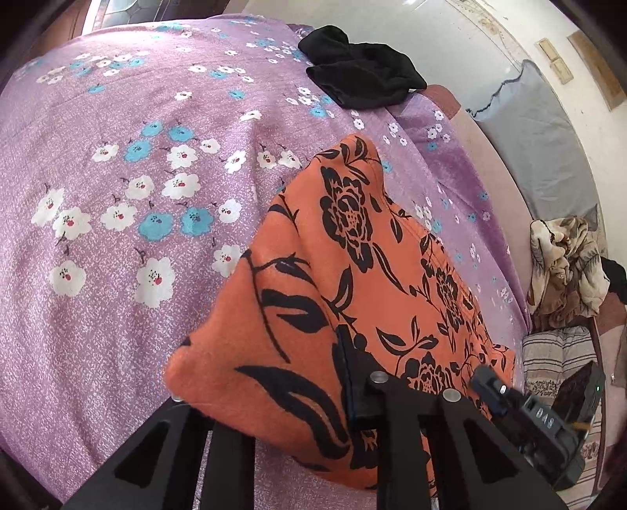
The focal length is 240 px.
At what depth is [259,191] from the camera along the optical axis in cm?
16.4

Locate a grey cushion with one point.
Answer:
(549, 149)

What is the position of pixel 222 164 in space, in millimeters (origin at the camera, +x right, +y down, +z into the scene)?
(-64, -76, 153)

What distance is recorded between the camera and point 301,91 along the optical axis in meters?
0.290

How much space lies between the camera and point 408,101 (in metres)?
0.432

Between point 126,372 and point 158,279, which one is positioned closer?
point 126,372

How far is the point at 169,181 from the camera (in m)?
0.123

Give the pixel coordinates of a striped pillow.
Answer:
(556, 353)

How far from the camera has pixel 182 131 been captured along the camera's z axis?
0.468 ft

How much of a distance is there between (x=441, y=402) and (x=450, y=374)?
15.8 cm

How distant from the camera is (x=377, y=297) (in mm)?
163

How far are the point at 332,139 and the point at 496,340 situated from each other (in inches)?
18.87

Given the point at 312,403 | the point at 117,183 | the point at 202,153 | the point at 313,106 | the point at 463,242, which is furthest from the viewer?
the point at 463,242

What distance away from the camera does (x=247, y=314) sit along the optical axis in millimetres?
78

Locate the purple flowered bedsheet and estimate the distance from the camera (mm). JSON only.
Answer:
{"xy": [117, 195], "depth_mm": 98}

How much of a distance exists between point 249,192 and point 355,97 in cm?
37.1

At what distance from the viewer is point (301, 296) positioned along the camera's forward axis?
93mm

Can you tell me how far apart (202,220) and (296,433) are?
0.119 metres

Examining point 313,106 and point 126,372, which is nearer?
point 126,372

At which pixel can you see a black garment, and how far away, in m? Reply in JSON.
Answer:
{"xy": [361, 79], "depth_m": 0.351}

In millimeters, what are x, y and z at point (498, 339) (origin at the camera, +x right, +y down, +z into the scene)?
(398, 149, 384)
